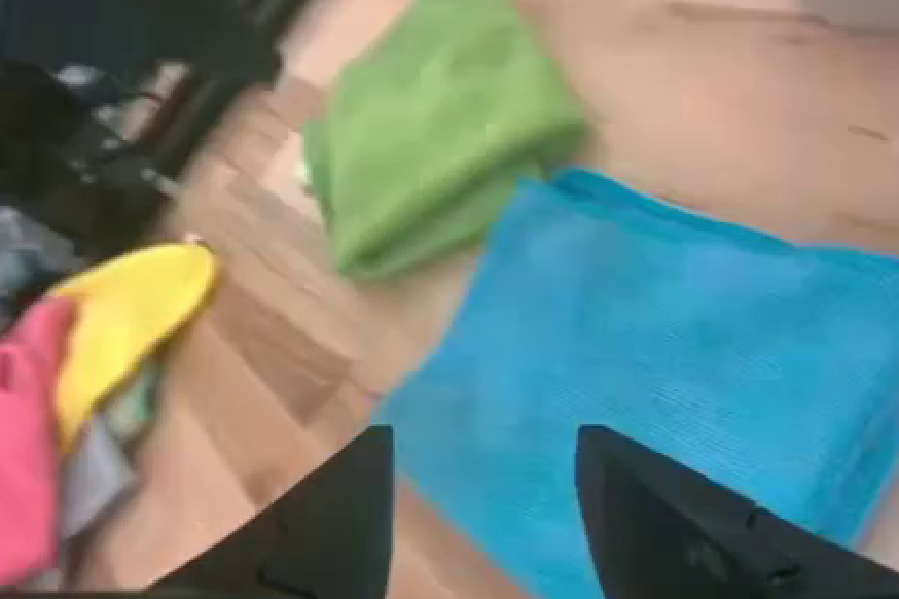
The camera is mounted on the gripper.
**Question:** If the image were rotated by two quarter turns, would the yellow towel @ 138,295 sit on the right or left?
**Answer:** right

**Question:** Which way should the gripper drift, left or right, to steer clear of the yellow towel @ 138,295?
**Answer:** right

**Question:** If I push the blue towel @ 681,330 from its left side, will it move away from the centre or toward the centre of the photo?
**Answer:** away from the centre

